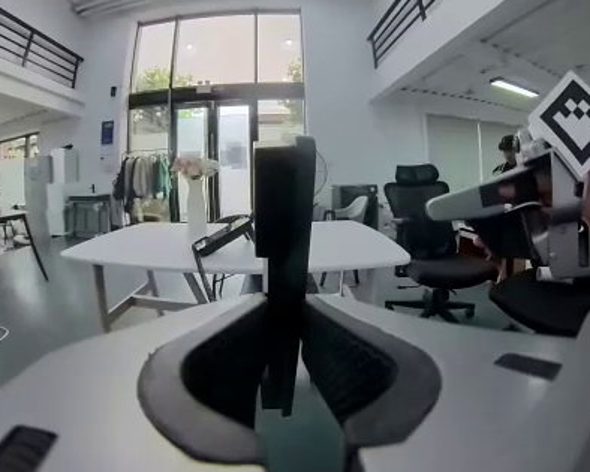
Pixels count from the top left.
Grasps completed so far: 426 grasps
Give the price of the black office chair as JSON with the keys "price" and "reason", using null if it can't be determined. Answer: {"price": null, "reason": "The photo doesn't show what the chair cost."}
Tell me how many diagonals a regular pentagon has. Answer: A regular pentagon has five diagonals.
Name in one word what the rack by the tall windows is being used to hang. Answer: Clothes
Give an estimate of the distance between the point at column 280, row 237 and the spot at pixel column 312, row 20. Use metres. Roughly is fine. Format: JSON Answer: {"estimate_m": 5.1}
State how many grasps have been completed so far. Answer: So far, 426 grasps have been completed.
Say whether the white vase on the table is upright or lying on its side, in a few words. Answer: It is upright.
